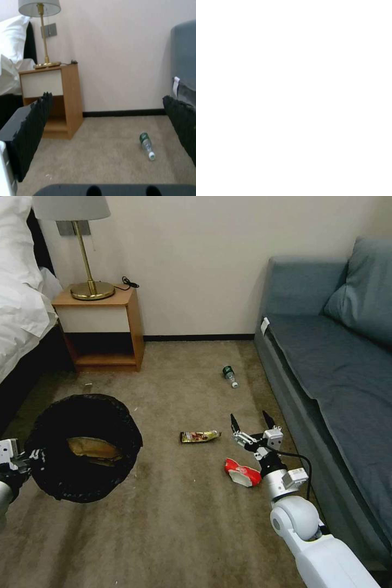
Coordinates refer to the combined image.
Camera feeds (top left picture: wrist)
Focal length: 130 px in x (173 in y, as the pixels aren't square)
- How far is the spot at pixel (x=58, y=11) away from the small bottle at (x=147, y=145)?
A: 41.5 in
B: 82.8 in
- A
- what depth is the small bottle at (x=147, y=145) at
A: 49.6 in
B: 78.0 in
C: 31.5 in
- C
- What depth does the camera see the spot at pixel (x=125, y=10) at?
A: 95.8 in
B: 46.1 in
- B
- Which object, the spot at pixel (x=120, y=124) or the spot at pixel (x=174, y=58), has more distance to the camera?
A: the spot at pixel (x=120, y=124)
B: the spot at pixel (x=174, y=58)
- A
